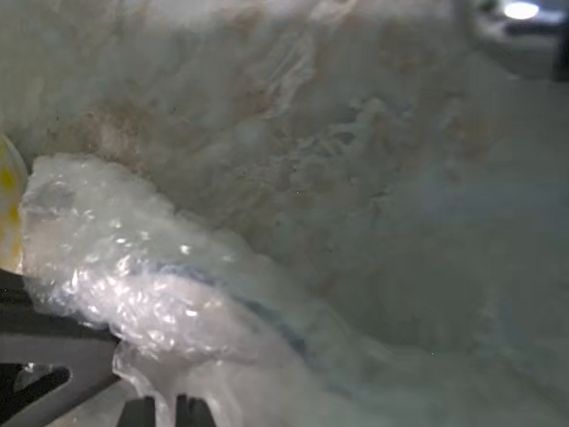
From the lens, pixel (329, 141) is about fourteen centimetres away.
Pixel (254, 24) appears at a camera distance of fifteen centimetres.
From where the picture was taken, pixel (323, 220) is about fifteen centimetres away.
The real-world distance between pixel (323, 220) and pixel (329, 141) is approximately two centimetres.
